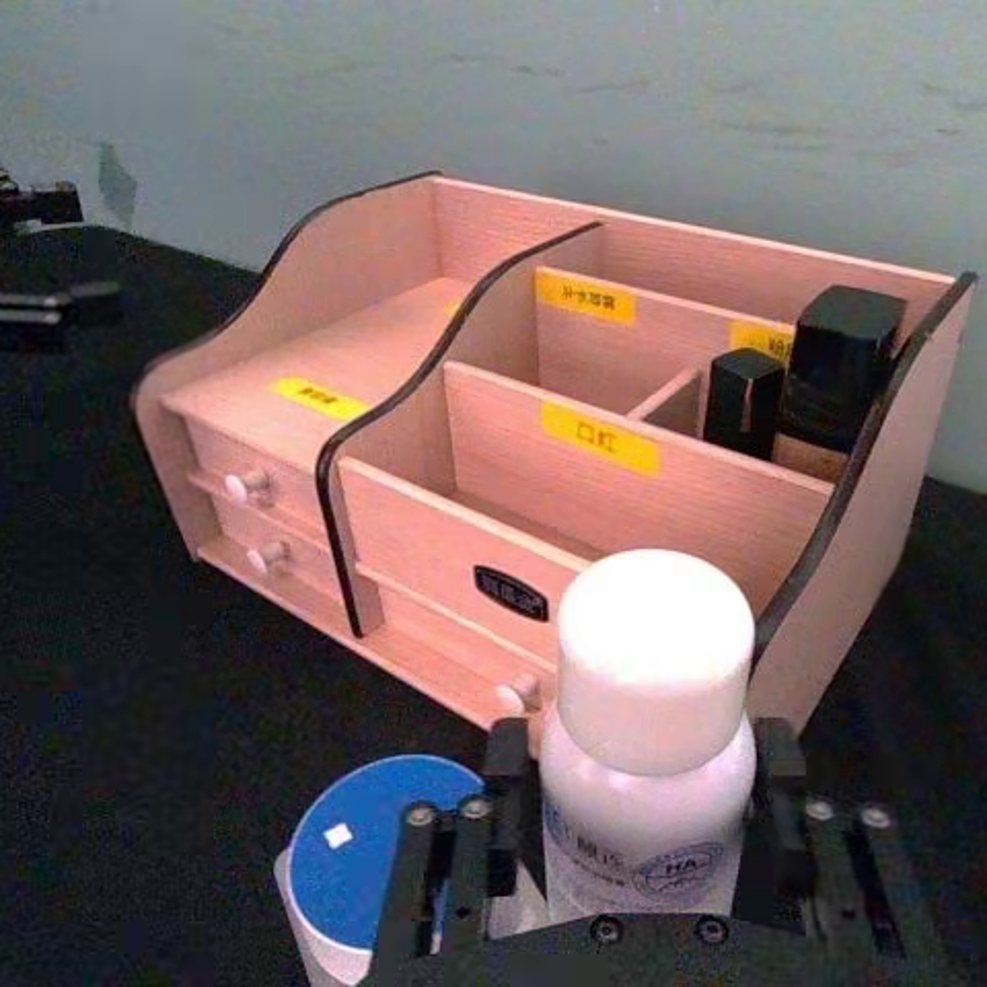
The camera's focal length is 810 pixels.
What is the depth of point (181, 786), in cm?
27.9
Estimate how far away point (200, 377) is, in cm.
34.9
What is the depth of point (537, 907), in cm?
22.0
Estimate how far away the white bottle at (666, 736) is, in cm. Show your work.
True size ~ 3.7 cm
Opposite edges: (543, 736), (751, 736)
Size in the image = 751 - 543 = 208 px
Distance from the camera = focal length * true size / size in the image = 810 * 3.7 / 208 = 14.4 cm
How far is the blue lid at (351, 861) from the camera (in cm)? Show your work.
True size ~ 5.0 cm
Opposite edges: (309, 922), (426, 755)
Size in the image = sqrt((426 - 309)**2 + (922 - 755)**2) = 204 px
Distance from the camera = focal length * true size / size in the image = 810 * 5.0 / 204 = 19.9 cm
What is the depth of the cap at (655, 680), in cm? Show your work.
True size ~ 3.8 cm
Opposite edges: (655, 550), (655, 774)
Size in the image = 774 - 550 = 224 px
Distance from the camera = focal length * true size / size in the image = 810 * 3.8 / 224 = 13.7 cm
